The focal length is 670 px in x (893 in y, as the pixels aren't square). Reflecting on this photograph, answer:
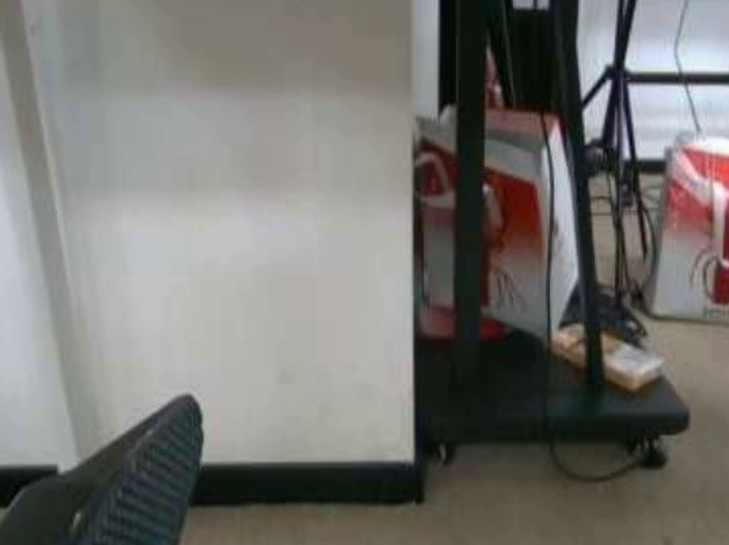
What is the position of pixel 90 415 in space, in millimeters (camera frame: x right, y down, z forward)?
(-346, 139, 870)

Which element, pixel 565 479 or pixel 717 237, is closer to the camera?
pixel 565 479

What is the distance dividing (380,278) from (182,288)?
24.9cm

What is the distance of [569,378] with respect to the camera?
103.0 cm

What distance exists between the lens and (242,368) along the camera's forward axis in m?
0.881

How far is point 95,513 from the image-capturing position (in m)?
0.089

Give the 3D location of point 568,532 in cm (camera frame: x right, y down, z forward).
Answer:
(26.9, 25.6, 83.8)

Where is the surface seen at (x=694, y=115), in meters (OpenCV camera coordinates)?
(1.378, -0.489, 2.690)

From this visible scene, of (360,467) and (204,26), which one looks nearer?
(204,26)

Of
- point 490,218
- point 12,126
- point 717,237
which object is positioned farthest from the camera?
point 717,237

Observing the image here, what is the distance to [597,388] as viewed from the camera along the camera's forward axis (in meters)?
0.997

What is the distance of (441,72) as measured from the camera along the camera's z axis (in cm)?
121.3

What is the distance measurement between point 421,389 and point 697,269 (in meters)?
0.746

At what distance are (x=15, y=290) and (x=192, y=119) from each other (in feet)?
0.949

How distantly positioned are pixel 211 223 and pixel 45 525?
2.509 feet

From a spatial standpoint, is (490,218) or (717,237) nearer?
(490,218)

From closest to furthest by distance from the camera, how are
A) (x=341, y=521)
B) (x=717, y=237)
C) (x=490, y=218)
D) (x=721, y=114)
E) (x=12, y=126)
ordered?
(x=12, y=126)
(x=341, y=521)
(x=490, y=218)
(x=717, y=237)
(x=721, y=114)

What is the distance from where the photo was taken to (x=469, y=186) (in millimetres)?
930

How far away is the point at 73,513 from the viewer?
3.52 inches

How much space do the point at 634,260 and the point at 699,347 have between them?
0.487 metres

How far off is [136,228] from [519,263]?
0.557 m

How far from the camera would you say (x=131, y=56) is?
0.796 m

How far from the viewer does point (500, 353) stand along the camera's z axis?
43.52 inches
